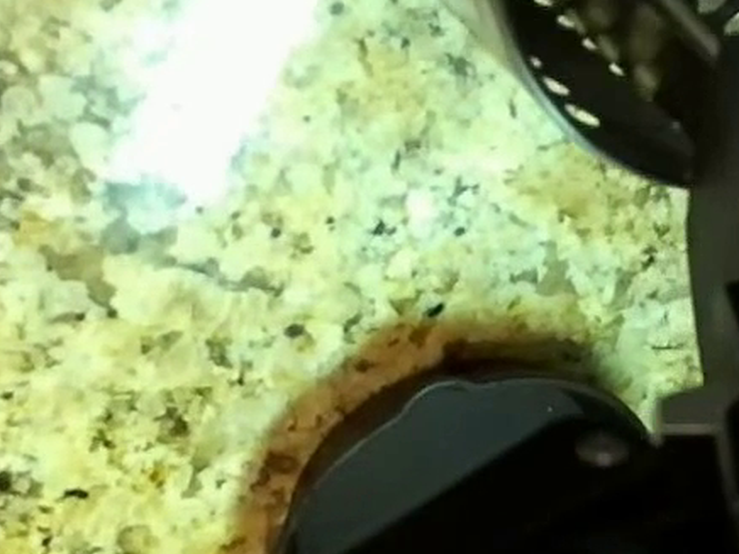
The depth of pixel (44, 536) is 456 mm.
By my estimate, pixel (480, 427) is 478 mm from the camera.
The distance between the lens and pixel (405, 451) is 466 mm.
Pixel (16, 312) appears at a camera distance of 407 mm.
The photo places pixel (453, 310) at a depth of 457 mm.
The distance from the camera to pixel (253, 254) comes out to 420 mm.
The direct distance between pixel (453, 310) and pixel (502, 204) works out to 46 mm.
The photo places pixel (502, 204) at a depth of 438 mm.
